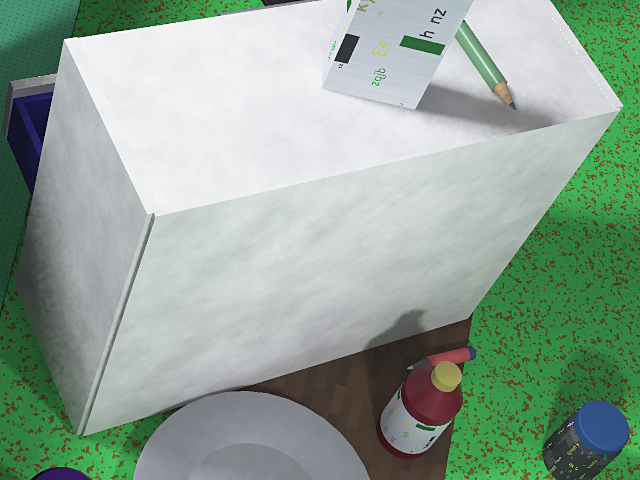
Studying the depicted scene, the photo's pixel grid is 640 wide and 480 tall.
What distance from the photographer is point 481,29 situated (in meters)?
1.31

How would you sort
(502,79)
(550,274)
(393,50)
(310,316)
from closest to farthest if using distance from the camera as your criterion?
(393,50)
(502,79)
(310,316)
(550,274)

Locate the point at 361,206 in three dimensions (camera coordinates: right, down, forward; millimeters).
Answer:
(38, -31, 1217)

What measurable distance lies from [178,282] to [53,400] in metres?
0.29

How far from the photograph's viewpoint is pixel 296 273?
127.6 centimetres

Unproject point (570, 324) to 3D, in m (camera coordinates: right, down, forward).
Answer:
(0.316, 0.106, 1.658)

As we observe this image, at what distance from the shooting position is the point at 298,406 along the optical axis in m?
1.45

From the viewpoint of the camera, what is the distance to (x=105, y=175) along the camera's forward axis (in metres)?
1.12

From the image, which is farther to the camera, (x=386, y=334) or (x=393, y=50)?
(x=386, y=334)

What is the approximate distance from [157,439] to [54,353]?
0.14 metres

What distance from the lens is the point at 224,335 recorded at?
132.3cm

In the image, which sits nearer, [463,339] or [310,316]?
[310,316]

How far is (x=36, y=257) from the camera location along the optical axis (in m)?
1.36

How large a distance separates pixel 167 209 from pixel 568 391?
0.71 metres

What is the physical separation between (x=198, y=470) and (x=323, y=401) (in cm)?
17.5

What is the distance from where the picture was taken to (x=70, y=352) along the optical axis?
4.356 ft

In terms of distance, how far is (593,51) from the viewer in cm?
197.0

